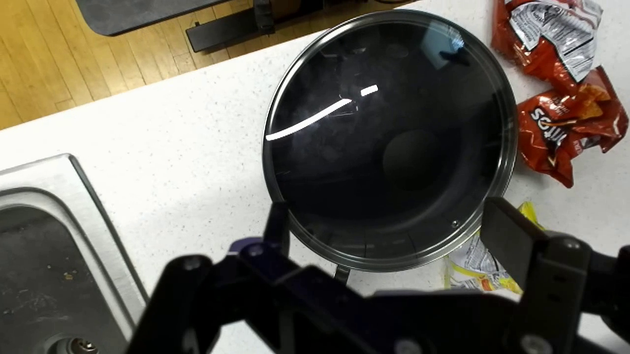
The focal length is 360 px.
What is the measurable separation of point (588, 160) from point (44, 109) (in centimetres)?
143.9

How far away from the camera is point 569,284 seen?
86 millimetres

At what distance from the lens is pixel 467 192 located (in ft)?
1.464

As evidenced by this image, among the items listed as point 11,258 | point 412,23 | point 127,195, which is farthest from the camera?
point 11,258

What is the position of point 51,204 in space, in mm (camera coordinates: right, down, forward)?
(-303, 36, 408)

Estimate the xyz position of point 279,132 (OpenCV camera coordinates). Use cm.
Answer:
(-4.1, -4.2, 37.6)

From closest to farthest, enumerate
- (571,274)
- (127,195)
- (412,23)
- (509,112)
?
(571,274) < (412,23) < (509,112) < (127,195)

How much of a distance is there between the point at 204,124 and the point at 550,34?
400 millimetres

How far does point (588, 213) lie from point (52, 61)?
1.435m

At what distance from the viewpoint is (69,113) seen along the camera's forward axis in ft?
1.277

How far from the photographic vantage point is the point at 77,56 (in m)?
1.144

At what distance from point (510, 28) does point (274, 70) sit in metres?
0.259

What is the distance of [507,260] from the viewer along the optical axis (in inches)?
5.38

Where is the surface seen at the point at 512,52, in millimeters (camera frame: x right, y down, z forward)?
(218, -135, 403)

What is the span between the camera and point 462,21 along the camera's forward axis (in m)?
0.423

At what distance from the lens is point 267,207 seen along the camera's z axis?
443 mm

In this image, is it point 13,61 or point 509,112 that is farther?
point 13,61

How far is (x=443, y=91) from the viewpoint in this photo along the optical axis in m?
0.427

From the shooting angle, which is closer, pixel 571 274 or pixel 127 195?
pixel 571 274

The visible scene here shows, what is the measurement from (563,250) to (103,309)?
655mm

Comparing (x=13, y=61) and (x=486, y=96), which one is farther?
(x=13, y=61)

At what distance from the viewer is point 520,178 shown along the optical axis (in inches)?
18.86

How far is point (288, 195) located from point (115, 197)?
201 mm
